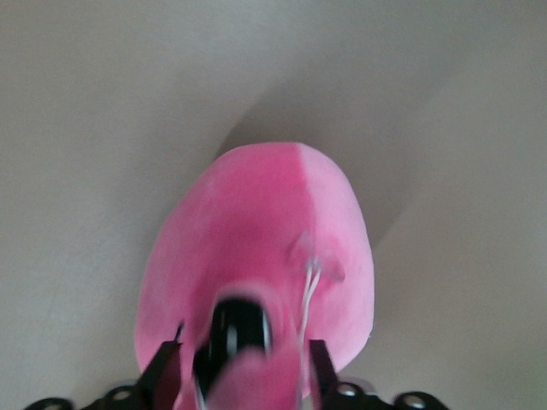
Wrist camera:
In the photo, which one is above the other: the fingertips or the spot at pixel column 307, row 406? the fingertips
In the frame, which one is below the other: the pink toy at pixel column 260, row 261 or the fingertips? the fingertips
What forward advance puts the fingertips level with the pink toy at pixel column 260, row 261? about 1.2 cm
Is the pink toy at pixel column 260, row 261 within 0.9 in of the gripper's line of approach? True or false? false
